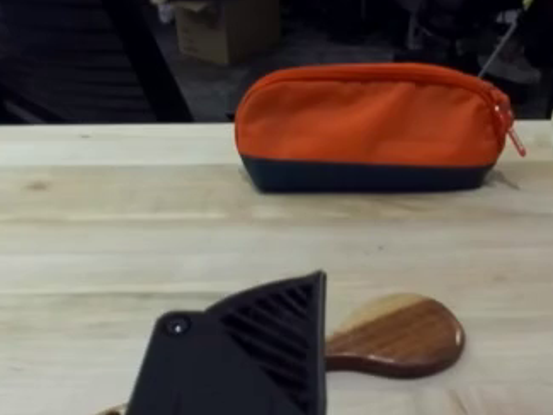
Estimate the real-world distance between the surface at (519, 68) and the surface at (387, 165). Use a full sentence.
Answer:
From the surface at (519, 68) to the surface at (387, 165) it is 92.9 in.
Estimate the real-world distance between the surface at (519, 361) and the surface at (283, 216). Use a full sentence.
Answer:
From the surface at (519, 361) to the surface at (283, 216) it is 8.9 in.
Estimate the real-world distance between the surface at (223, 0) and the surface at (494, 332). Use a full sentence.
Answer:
From the surface at (223, 0) to the surface at (494, 332) it is 110.5 in.
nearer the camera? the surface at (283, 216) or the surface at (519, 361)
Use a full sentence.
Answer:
In the comparison between the surface at (283, 216) and the surface at (519, 361), the closer to the camera is the surface at (519, 361).
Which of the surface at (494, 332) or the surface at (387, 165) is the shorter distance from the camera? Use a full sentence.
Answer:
Of the surface at (494, 332) and the surface at (387, 165), the one in front from the camera's view is the surface at (494, 332).
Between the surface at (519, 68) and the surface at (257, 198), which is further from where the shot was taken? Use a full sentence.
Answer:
Comparing the surface at (257, 198) with the surface at (519, 68), the object at greater depth is the surface at (519, 68).
